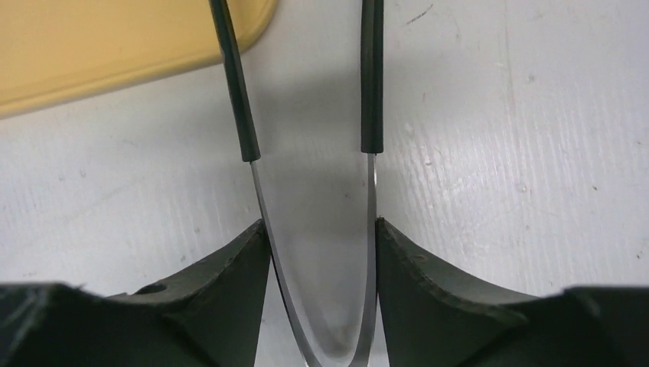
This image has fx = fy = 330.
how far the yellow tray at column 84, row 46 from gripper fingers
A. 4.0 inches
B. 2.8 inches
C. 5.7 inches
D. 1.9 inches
C
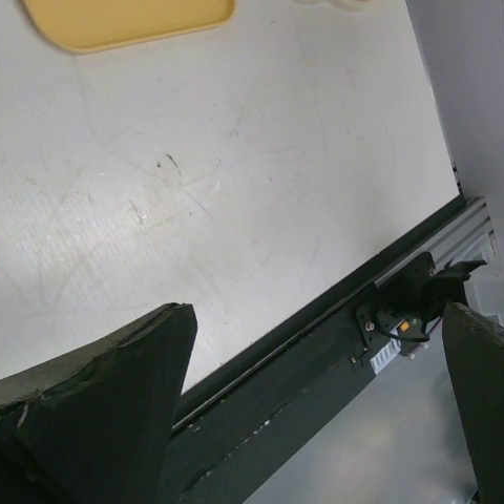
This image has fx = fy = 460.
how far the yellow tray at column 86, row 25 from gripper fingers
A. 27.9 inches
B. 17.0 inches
B
